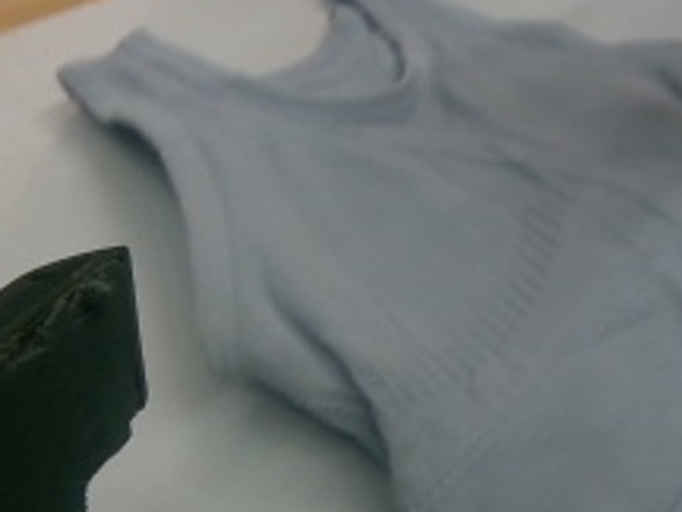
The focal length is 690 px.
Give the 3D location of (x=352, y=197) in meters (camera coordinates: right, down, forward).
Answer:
(0.005, -0.022, 0.255)

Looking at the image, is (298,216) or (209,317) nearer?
(209,317)

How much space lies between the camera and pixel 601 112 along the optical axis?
1.060ft

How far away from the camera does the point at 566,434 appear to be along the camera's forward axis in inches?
8.41

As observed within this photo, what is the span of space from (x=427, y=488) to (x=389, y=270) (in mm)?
76

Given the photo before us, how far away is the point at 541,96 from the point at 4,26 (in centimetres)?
33.4

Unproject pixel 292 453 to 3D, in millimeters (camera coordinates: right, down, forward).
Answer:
(-15, 64, 225)

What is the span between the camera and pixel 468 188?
0.877 feet

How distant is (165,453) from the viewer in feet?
0.75

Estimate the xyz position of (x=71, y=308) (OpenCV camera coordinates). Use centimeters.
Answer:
(-2.8, 0.5, 7.5)

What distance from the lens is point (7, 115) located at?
351 millimetres

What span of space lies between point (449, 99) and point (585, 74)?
81 millimetres

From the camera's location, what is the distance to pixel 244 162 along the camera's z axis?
9.90 inches

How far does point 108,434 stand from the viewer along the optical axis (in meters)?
0.08

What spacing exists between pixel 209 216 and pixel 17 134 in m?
0.16

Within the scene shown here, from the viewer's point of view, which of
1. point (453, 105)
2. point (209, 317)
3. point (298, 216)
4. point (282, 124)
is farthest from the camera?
point (453, 105)

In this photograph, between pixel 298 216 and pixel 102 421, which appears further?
pixel 298 216

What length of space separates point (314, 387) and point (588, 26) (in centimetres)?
31.5

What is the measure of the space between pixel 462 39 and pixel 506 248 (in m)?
0.17

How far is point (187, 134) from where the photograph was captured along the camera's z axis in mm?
258

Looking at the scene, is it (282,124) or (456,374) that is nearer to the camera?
(456,374)

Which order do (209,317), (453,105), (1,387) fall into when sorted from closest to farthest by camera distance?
(1,387)
(209,317)
(453,105)

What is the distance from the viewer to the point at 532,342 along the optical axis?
224 mm
